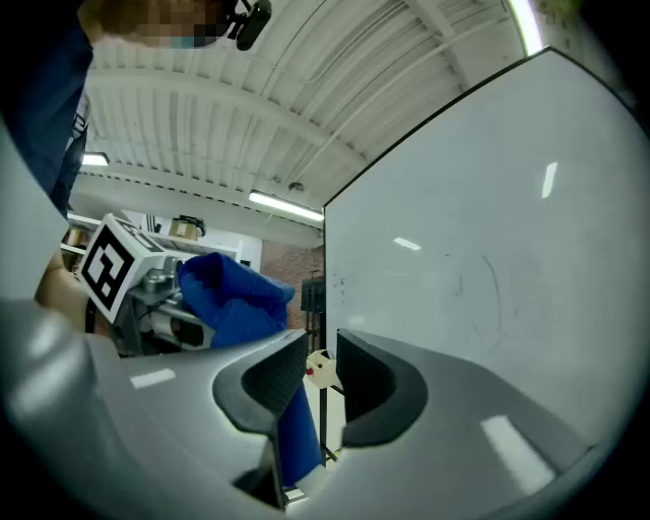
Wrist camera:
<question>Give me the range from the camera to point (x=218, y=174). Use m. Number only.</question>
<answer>2.16</answer>
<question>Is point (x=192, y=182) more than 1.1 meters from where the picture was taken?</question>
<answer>yes</answer>
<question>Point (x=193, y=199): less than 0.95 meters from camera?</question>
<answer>no</answer>
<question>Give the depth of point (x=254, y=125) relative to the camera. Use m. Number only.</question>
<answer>1.53</answer>
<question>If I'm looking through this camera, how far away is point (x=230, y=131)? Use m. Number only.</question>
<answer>1.54</answer>
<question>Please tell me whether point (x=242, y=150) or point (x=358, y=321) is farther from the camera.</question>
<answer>point (x=242, y=150)</answer>
